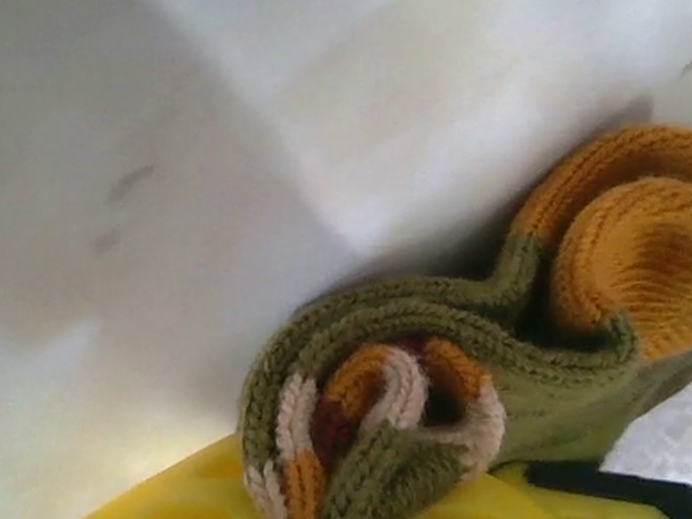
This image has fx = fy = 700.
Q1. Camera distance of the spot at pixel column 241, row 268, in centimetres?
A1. About 7.3 centimetres

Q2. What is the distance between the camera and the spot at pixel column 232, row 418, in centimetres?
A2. About 9.1 centimetres

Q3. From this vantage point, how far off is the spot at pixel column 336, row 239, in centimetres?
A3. About 7.8 centimetres

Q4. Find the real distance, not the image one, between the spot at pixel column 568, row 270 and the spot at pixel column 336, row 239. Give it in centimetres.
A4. About 3.3 centimetres

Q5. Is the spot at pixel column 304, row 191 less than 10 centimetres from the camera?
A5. Yes

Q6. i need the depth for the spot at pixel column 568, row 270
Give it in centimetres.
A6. About 9.3 centimetres

